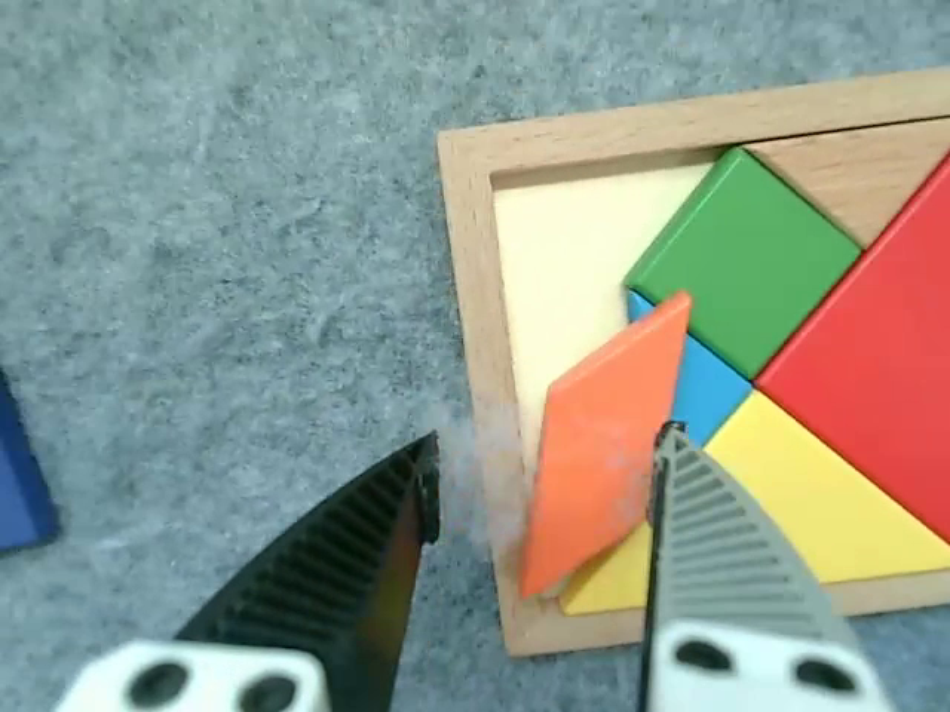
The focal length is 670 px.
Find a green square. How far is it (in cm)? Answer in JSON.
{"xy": [757, 255], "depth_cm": 14.0}
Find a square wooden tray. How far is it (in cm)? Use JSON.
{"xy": [561, 178], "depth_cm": 14.3}
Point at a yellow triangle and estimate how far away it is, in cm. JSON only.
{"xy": [852, 534], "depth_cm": 15.3}
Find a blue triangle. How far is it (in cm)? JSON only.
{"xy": [710, 386], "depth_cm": 14.6}
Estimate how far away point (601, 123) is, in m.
0.136
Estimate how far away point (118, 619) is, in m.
0.164
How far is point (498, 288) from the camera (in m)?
0.143
